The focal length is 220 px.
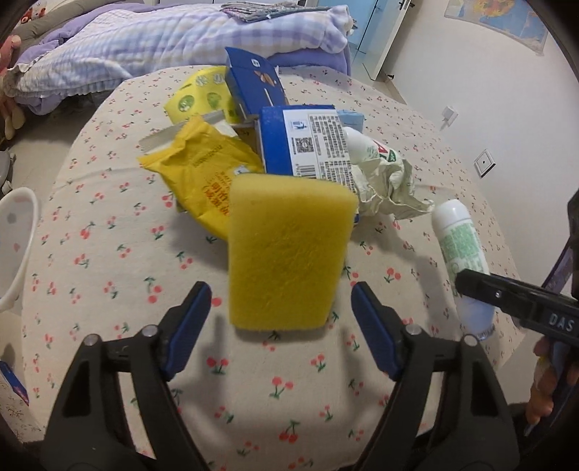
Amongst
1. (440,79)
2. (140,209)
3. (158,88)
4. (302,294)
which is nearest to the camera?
(302,294)

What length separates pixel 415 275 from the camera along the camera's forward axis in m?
0.186

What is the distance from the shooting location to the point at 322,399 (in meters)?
0.116

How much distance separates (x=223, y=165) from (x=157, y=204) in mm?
74

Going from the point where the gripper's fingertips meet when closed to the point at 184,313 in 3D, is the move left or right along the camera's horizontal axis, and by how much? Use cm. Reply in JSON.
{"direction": "left", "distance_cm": 3.9}

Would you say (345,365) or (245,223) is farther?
(345,365)

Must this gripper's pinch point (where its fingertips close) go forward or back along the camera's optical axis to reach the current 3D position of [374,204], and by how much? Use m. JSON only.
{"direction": "forward", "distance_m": 0.032}

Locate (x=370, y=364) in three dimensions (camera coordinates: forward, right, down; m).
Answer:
(0.134, 0.067, 0.101)

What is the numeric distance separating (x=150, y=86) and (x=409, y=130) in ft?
1.619

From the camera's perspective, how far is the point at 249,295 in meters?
0.109

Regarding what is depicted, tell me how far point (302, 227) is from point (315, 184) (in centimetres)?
2.1

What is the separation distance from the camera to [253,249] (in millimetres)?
99

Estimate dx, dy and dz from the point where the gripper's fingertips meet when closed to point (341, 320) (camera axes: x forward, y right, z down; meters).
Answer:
(0.020, 0.045, 0.033)

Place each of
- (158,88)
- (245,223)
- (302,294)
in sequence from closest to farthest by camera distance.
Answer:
(245,223) → (302,294) → (158,88)

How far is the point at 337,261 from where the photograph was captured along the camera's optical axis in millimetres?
109

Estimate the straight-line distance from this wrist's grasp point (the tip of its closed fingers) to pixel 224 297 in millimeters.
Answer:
43

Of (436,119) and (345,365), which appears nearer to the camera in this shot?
(345,365)

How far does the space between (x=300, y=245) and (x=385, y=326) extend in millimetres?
52

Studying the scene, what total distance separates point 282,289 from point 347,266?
8.5 cm

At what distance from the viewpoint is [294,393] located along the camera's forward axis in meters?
0.117

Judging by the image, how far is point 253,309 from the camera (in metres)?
0.114

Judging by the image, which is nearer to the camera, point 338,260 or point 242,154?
point 338,260

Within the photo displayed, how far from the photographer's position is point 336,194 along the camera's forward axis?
0.321 feet

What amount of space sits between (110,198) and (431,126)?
0.657m

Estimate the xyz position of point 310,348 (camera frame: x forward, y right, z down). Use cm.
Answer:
(13.6, 2.0, 8.2)

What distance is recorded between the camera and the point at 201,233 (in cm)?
16.6

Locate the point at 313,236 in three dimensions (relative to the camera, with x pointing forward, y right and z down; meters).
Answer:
(0.100, 0.015, 0.004)
